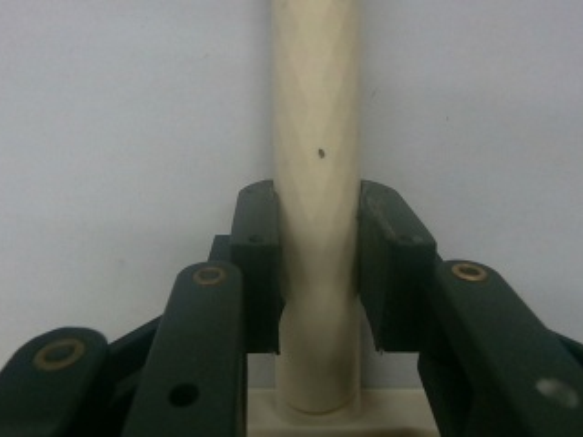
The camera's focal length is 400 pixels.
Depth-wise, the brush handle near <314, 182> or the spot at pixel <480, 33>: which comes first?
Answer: the brush handle near <314, 182>
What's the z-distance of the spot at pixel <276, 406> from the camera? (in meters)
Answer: That's 0.092 m.
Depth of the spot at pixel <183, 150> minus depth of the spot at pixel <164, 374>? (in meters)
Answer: By about 0.066 m.
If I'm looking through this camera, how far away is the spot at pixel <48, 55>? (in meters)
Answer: Estimated at 0.122 m.
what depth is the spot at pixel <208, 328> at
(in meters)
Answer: 0.058 m, roughly.
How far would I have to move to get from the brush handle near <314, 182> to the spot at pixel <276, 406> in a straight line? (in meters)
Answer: They're about 0.053 m apart.
